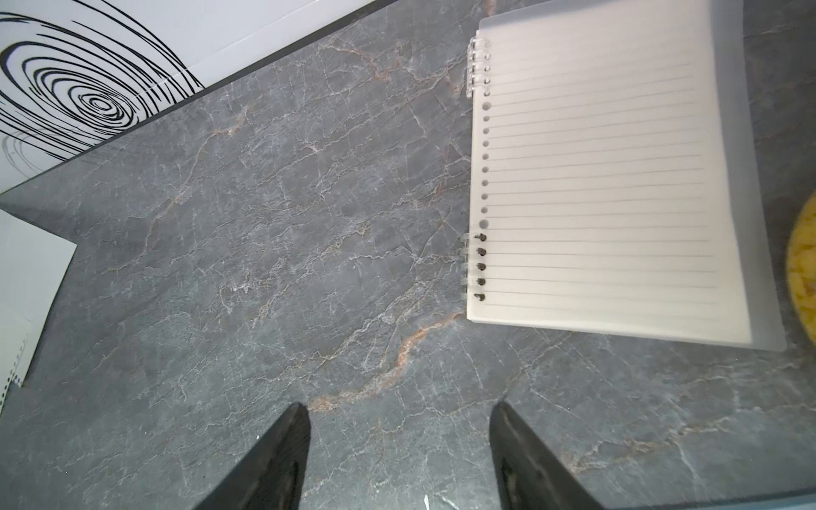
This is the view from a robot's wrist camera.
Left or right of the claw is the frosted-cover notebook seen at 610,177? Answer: right
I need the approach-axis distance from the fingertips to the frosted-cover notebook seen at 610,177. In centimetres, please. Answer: 12.1
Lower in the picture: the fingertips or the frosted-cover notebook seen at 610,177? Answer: the fingertips
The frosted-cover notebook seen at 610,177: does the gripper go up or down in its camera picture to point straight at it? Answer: up
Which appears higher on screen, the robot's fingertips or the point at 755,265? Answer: the point at 755,265
